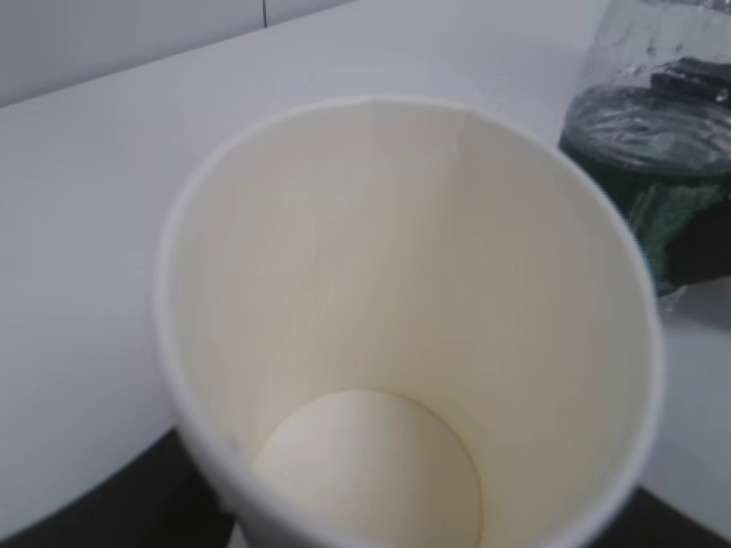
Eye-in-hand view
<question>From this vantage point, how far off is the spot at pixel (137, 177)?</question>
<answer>30.6 centimeters</answer>
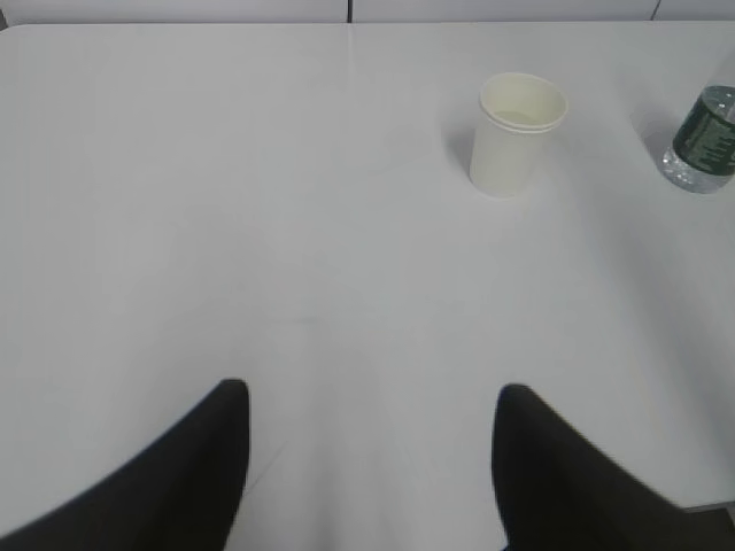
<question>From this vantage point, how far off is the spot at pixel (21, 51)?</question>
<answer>60.3 centimeters</answer>
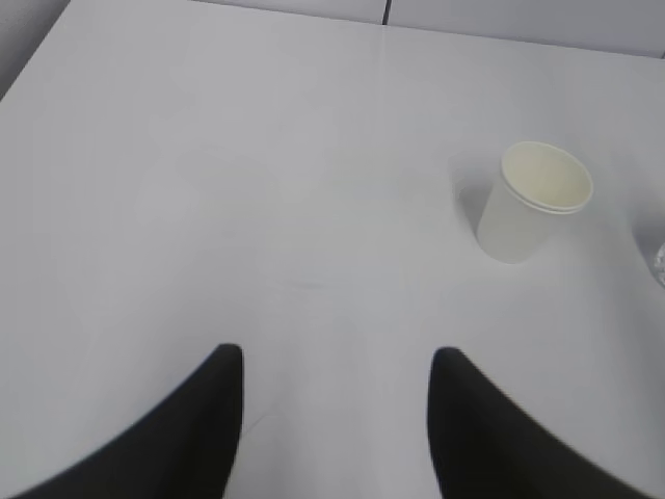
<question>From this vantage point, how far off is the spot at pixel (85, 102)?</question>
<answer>51.7 centimeters</answer>
